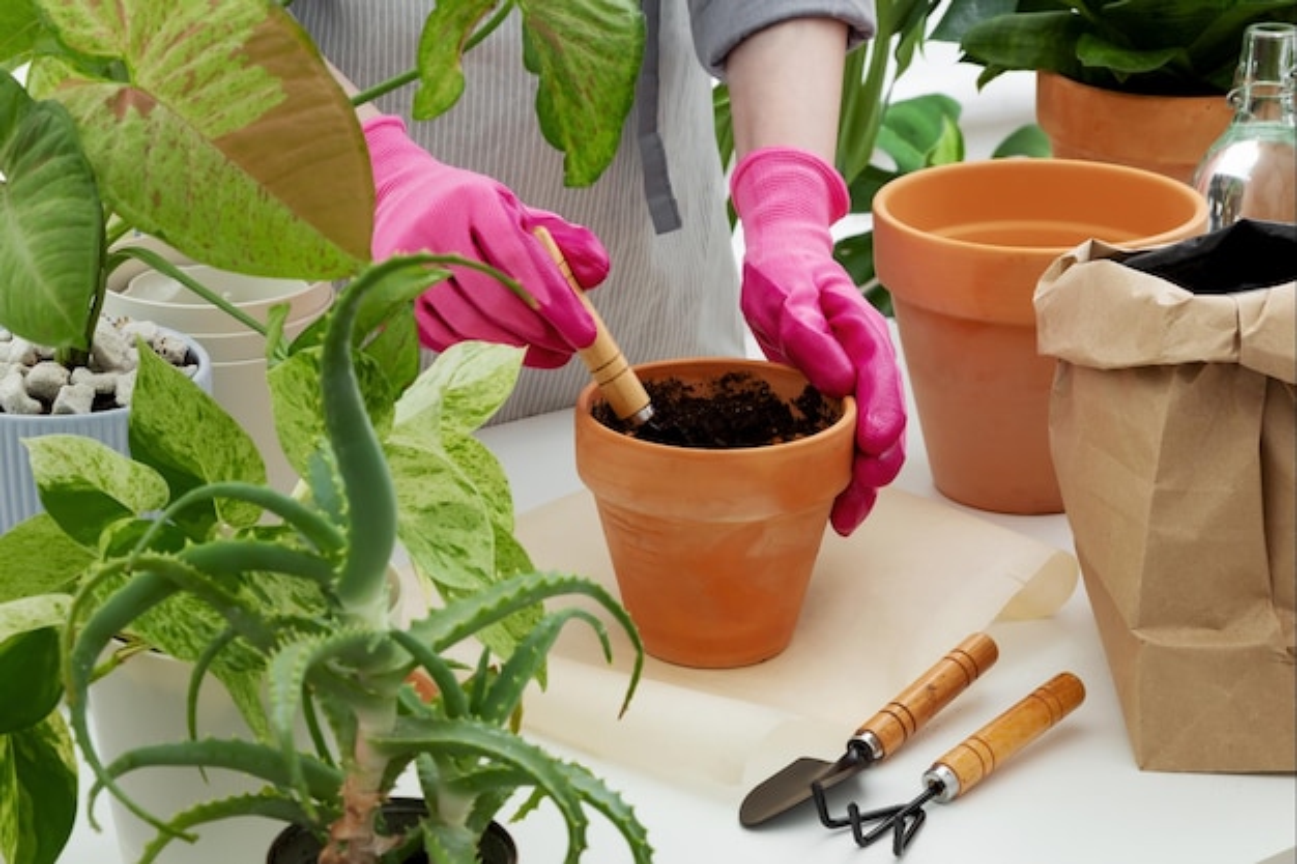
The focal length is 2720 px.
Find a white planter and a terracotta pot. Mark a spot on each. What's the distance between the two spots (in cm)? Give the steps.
White planter: at (228, 338), depth ~ 142.1 cm
Terracotta pot: at (987, 301), depth ~ 155.1 cm
Difference in the image plane ~ 41.3 cm
Depth difference = 155.1 - 142.1 = 13.0 cm
Total distance = sqrt(difference in the image plane**2 + depth difference**2) = sqrt(41.3**2 + 13.0**2) = 43.3 cm
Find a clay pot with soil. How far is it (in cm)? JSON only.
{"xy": [715, 502], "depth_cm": 139.4}
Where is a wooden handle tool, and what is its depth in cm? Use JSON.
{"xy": [964, 763], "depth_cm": 135.3}
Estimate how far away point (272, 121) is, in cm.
103.1
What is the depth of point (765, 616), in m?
1.45
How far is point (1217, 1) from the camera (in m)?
1.96
